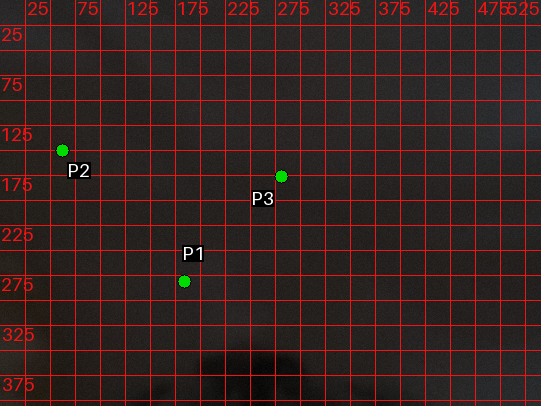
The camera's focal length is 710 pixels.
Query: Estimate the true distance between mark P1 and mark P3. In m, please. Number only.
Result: 0.060
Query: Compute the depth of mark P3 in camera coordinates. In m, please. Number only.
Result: 0.280
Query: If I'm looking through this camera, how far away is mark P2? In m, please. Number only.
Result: 0.277
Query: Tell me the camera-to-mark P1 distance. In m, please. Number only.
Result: 0.251
